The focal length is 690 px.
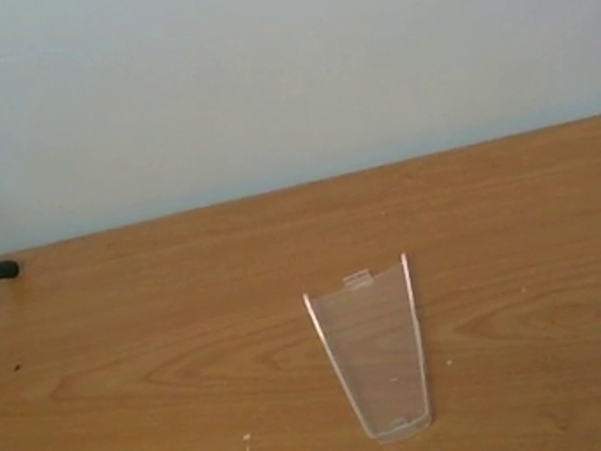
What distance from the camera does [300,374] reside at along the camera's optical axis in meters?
0.460

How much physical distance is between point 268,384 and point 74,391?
17.8 cm

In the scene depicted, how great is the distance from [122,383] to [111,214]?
22.8cm

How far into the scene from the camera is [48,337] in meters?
0.614

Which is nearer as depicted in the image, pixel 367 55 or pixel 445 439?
pixel 445 439

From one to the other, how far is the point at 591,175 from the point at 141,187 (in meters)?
0.405

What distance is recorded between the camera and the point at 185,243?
0.631 meters

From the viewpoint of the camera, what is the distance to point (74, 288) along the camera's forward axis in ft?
2.148

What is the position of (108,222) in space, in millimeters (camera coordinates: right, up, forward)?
(-198, 2, 715)

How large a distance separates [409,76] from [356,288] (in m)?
0.172

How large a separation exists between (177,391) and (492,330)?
22.8 cm

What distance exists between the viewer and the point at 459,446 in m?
0.373

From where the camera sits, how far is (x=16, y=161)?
67.5cm

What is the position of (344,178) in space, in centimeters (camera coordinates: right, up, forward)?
(3.8, 4.0, 60.4)

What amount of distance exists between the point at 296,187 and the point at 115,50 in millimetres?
191

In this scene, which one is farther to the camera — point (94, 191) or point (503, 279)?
point (94, 191)

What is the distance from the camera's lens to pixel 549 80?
1.712ft

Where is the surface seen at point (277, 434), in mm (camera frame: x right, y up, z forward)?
(-15, -132, 431)

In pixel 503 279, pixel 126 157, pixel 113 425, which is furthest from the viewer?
pixel 126 157

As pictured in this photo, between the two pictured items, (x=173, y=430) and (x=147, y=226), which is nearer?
(x=173, y=430)

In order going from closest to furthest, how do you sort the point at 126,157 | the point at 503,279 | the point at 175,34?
the point at 503,279
the point at 175,34
the point at 126,157

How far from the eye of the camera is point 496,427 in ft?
1.224

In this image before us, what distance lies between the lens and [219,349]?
20.08 inches
